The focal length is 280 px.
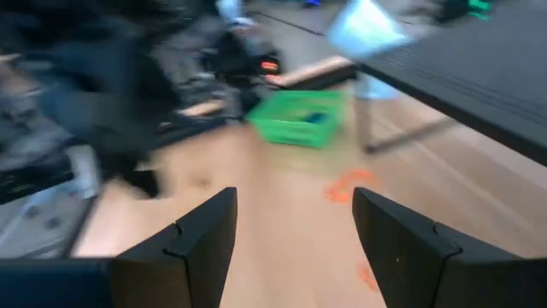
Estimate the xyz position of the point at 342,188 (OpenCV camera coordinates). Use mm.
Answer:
(99, 50, 391)

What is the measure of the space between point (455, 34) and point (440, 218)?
21.8 cm

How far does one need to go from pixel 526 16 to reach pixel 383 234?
39.0 cm

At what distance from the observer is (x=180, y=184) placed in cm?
50.8

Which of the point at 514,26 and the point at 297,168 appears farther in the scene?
the point at 297,168

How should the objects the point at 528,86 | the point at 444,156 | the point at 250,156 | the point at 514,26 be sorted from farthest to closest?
the point at 250,156, the point at 444,156, the point at 514,26, the point at 528,86

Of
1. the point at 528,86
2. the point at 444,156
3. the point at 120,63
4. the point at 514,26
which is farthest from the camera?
the point at 444,156

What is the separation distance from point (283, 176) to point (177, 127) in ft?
1.143

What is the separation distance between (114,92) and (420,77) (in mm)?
260

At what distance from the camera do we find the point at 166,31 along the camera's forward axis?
0.175 m

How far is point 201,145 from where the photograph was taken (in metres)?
0.608

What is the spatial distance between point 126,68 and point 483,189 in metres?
0.384

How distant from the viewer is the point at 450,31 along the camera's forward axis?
34.5 cm

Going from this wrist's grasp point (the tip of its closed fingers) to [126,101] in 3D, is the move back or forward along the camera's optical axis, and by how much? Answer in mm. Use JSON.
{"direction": "forward", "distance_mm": 42}

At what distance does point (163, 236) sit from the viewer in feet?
0.217

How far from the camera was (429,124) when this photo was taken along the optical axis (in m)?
0.455

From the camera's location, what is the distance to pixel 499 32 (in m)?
0.300

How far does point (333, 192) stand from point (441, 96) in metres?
0.197

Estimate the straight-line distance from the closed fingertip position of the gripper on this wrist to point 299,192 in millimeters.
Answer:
301

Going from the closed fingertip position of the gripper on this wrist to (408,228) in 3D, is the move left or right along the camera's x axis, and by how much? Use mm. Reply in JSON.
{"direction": "right", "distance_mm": 25}

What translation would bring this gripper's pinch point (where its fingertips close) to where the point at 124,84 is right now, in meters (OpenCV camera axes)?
(-0.093, -0.057, 0.045)

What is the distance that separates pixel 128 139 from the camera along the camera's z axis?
0.141m

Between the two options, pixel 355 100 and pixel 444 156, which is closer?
pixel 444 156

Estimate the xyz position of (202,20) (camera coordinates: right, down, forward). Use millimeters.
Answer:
(-46, -86, 180)

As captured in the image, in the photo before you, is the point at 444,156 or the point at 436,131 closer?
the point at 444,156

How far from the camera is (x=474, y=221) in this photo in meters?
0.298

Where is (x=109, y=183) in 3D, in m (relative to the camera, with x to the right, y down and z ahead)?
(-0.344, 0.064, 0.585)
